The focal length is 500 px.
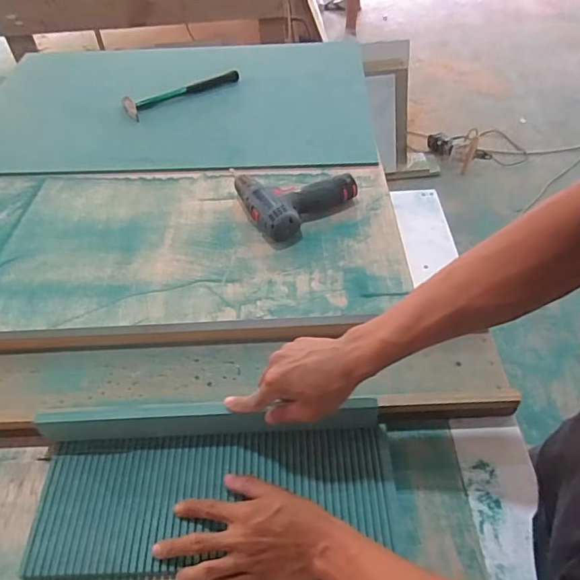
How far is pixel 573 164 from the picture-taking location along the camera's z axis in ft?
7.19

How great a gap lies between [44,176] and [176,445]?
0.66 meters

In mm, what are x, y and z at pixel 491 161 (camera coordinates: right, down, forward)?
(886, -564, 2218)

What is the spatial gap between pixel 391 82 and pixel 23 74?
1.32 meters

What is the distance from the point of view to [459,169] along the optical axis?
2184 mm

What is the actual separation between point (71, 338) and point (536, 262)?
22.85 inches

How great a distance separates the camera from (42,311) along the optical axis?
766 mm

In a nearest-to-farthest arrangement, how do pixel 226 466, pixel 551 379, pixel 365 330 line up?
pixel 365 330 < pixel 226 466 < pixel 551 379

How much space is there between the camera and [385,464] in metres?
0.58

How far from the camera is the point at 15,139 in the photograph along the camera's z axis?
1065 millimetres

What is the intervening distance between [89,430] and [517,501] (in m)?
0.50

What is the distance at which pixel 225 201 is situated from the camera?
0.92 m

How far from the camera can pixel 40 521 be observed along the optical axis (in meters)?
0.55

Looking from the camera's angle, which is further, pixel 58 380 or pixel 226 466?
pixel 58 380

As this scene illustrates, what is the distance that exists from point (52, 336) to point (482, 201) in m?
1.82

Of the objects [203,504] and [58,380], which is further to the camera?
[58,380]

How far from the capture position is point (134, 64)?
4.112 ft

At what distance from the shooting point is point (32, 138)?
1.06 metres

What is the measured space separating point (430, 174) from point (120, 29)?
4.513ft

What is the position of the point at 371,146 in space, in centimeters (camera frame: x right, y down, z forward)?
(33.4, -58.6, 205.9)

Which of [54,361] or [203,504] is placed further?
[54,361]

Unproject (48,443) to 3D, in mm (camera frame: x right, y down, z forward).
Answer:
(-300, 190, 625)

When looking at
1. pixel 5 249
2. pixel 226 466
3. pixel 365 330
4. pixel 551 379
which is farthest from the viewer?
pixel 551 379
